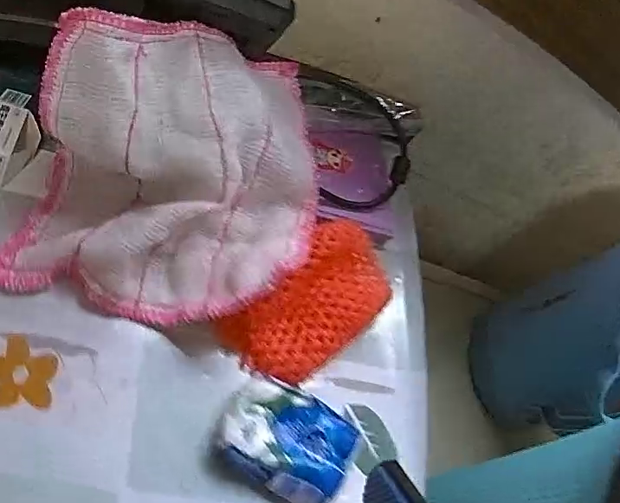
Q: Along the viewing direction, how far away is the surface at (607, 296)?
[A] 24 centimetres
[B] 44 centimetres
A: [B] 44 centimetres
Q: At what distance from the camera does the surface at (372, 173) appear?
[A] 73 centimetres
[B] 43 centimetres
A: [B] 43 centimetres
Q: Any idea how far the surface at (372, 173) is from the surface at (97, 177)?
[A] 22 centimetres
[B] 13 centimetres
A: [A] 22 centimetres
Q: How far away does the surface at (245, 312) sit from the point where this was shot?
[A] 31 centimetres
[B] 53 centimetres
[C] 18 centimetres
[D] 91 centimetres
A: [A] 31 centimetres
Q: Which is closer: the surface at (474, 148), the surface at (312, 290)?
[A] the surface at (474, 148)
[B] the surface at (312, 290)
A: [B] the surface at (312, 290)
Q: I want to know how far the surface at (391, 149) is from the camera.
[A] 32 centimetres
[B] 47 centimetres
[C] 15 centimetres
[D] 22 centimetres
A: [B] 47 centimetres
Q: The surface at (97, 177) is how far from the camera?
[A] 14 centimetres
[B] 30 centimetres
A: [B] 30 centimetres
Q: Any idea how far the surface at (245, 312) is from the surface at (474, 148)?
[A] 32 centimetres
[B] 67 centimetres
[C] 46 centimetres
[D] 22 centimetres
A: [A] 32 centimetres
